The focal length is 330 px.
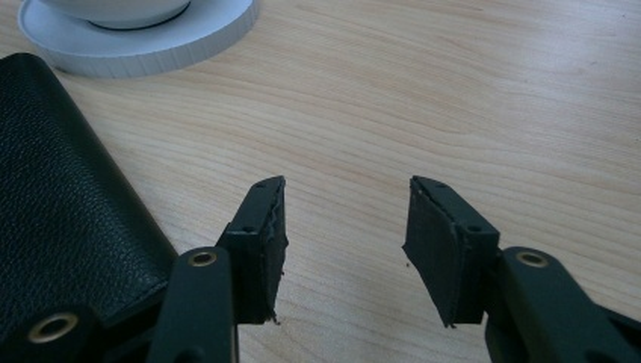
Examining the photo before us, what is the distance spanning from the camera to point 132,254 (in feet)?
0.395

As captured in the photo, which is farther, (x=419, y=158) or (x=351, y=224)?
(x=419, y=158)

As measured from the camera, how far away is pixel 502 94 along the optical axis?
204 mm

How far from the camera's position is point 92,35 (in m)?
0.214

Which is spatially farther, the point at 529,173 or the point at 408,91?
the point at 408,91

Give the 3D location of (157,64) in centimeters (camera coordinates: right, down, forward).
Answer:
(-10.3, -7.4, 20.7)

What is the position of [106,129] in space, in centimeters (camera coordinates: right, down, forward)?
(-11.9, -2.9, 18.2)

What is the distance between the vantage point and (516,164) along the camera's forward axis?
17.1 cm

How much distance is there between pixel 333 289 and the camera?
13.1 centimetres

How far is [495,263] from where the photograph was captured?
70 mm

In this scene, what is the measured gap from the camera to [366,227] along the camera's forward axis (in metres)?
0.148

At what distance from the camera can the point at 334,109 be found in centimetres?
19.4

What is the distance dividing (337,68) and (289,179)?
0.311ft

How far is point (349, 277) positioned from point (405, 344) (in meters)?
0.032

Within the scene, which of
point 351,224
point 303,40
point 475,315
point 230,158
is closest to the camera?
point 475,315

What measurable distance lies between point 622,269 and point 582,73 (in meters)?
0.145

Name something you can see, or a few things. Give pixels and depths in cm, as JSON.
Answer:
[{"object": "case", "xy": [61, 204], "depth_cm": 13.2}]

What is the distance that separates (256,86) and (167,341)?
178mm
